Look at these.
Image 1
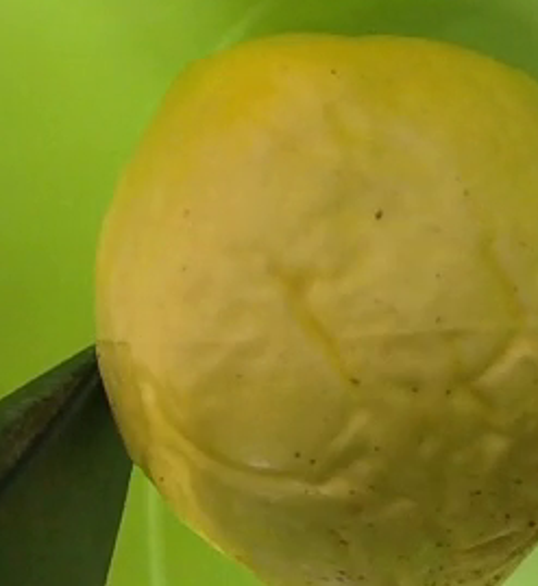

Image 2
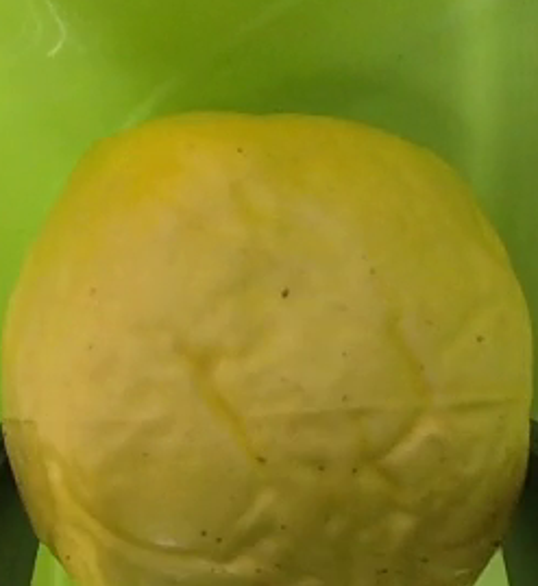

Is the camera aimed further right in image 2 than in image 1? yes
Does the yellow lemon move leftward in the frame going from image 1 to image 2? yes
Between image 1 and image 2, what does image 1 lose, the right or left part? right
